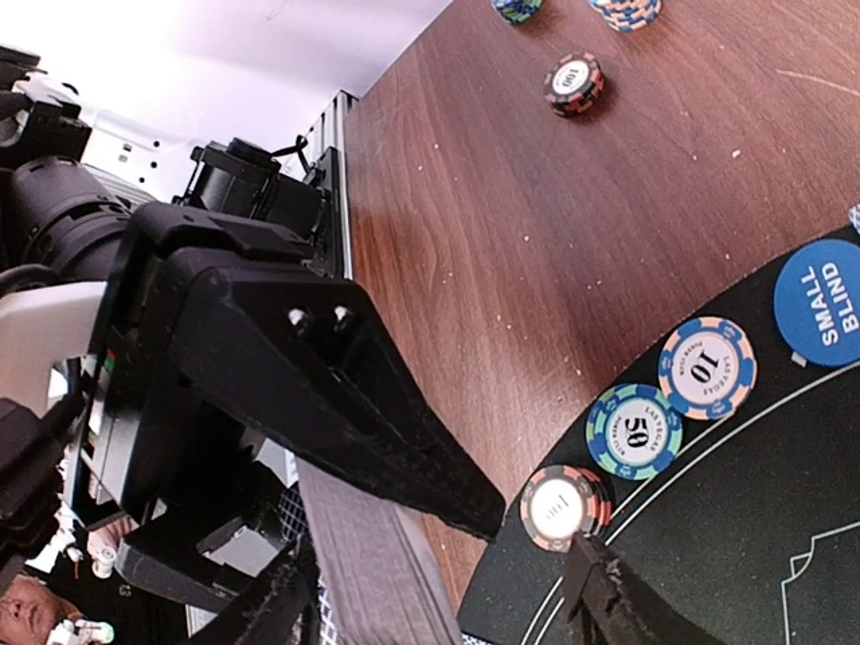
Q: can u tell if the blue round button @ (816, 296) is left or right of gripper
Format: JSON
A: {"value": "right"}
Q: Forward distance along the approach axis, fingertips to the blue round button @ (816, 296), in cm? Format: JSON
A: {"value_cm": 6.1}
